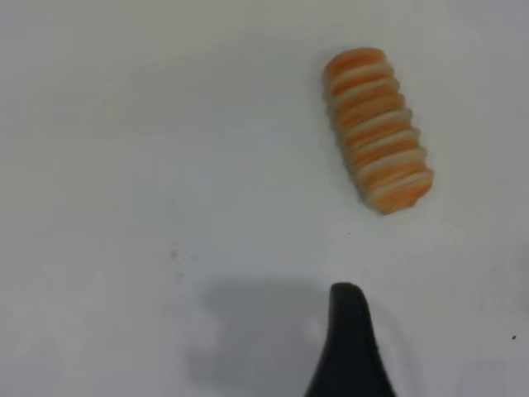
The physical width of the bread comes out to 2.5 in.
The physical length of the bread comes to roughly 5.8 in.
Relative to the camera, the bread sits at a depth of 16.6 in.
